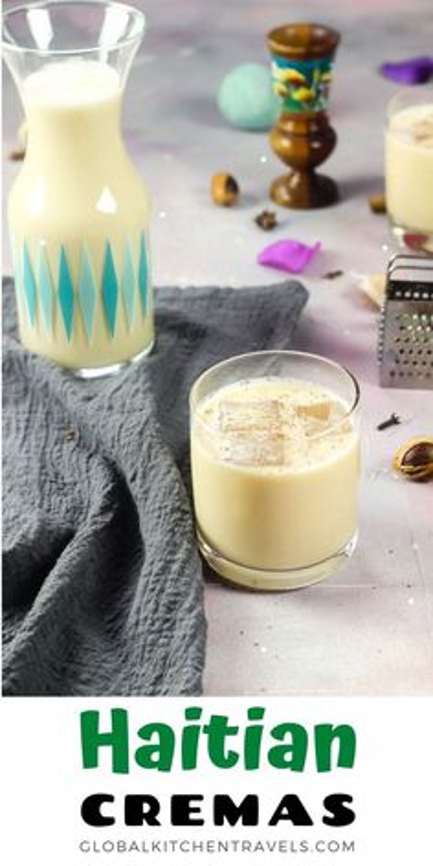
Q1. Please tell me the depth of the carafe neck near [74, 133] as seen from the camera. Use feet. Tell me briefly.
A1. Close to 4 ft.

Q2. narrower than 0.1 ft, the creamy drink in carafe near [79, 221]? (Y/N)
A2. N

